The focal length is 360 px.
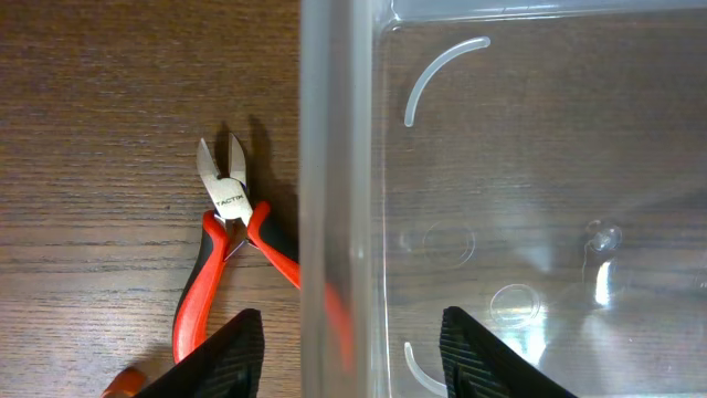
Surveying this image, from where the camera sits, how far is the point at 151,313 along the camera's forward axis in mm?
152

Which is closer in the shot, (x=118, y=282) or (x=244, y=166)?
(x=244, y=166)

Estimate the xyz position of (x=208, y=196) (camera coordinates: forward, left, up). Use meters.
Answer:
(0.139, 0.057, 0.001)

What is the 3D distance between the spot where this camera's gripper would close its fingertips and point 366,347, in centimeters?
6.9

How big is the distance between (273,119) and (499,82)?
0.272 feet

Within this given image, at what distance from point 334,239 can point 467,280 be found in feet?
0.188

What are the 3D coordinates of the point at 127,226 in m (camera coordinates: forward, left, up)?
(0.142, 0.091, -0.011)

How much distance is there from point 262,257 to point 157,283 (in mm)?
46

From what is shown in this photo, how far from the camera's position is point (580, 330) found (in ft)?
0.500

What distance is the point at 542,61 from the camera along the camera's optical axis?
12.6 centimetres

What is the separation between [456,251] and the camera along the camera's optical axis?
144 mm

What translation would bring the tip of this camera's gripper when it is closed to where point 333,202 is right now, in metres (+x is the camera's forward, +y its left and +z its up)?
(0.047, 0.008, 0.032)

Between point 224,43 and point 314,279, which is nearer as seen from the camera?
point 224,43

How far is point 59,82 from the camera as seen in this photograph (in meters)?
0.129

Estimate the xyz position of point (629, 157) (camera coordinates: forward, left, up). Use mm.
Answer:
(134, -103, 16)

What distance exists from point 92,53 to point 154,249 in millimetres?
75

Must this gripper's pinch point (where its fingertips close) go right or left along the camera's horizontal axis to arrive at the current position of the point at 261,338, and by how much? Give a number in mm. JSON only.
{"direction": "left", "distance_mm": 24}

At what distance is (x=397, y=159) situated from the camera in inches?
5.33

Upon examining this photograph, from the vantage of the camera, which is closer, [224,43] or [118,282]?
[224,43]

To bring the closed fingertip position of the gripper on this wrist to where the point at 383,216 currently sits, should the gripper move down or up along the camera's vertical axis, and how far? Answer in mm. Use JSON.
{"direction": "up", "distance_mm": 27}

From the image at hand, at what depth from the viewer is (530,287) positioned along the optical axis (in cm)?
14.8

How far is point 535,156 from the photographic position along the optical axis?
0.134m

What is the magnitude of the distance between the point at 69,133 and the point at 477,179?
0.510ft

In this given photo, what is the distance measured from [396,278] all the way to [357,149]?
0.055 meters

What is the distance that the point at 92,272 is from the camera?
0.147 metres
